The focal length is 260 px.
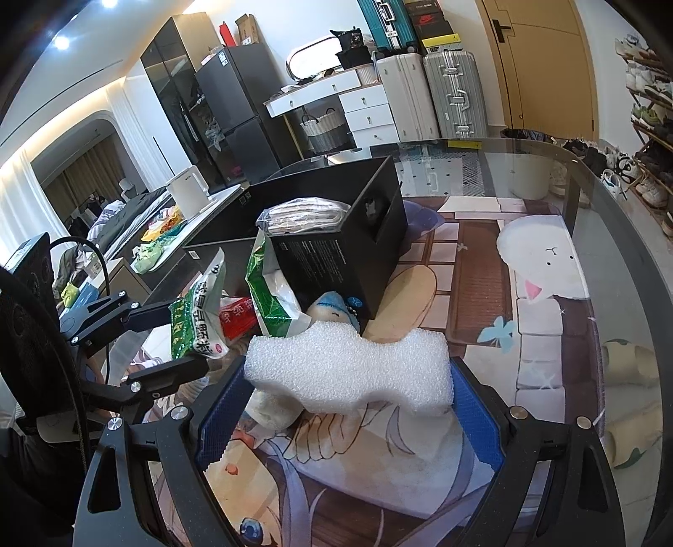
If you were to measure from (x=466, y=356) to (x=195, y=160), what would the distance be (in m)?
3.35

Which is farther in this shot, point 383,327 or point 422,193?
point 422,193

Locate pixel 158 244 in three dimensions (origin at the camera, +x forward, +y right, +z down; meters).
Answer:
(0.800, -0.748, -0.187)

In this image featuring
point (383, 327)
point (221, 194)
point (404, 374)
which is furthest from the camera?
point (221, 194)

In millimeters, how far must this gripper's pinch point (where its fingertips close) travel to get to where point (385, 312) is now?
60

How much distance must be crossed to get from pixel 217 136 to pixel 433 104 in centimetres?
210.5

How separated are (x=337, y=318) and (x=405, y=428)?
0.07 meters

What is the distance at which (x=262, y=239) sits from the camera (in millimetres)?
150

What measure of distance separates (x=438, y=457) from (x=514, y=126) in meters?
2.36

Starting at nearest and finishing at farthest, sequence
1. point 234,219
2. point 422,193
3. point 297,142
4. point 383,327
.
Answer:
point 383,327, point 234,219, point 422,193, point 297,142

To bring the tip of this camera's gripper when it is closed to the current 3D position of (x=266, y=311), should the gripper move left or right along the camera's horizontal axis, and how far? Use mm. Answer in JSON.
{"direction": "left", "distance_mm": 47}

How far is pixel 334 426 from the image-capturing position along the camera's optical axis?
13.2cm

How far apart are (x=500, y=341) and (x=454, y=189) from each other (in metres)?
0.22

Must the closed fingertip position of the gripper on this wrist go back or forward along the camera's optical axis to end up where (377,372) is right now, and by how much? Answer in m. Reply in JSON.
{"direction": "back", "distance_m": 0.027}

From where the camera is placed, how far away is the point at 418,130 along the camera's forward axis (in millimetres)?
1480

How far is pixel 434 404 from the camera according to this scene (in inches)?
3.70

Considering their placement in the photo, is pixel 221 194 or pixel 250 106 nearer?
pixel 221 194

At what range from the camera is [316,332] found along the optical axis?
11.4 cm

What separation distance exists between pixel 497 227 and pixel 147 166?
3959 mm

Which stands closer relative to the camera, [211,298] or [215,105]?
[211,298]

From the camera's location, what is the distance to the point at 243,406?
0.296 ft

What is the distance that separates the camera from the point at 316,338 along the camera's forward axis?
112 mm

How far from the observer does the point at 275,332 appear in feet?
0.45

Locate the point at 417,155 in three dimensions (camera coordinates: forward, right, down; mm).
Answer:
(415, 126, -251)

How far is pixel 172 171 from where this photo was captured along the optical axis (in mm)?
2576

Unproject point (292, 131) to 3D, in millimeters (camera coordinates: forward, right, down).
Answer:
(1945, -505, -1437)

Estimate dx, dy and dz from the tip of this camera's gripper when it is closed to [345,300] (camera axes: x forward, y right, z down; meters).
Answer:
(0.039, -0.004, -0.031)
